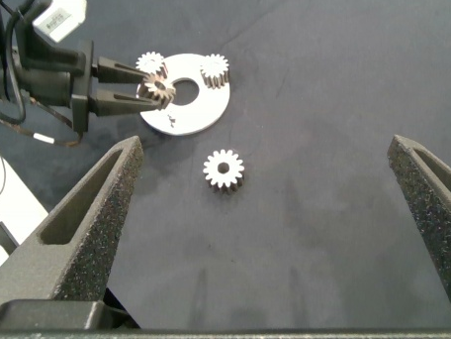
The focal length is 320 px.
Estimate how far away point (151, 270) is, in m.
0.387
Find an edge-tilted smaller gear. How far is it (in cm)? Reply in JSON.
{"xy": [153, 57], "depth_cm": 45.4}
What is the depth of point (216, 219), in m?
0.406
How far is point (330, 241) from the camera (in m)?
0.389
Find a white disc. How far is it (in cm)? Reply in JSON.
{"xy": [182, 120], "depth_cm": 45.3}
